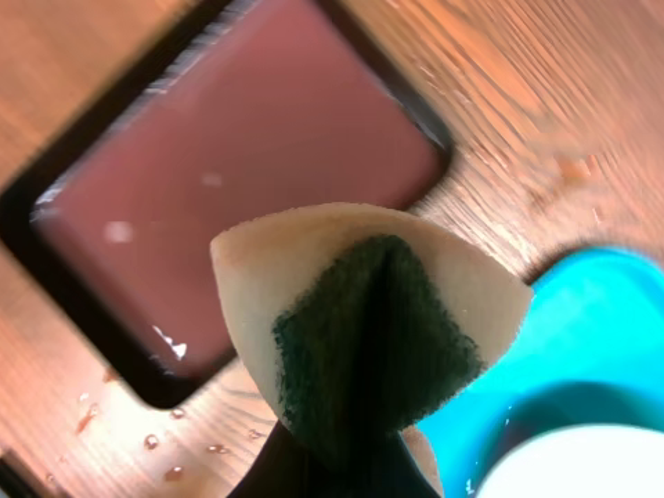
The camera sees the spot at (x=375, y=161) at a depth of 30.5 centimetres.
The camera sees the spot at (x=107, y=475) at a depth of 35.7 centimetres.
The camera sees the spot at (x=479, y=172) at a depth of 30.6 centimetres.
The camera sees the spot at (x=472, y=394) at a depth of 32.3 centimetres.
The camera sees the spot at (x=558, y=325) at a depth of 31.2 centimetres.
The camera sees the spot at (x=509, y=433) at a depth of 32.4 centimetres.
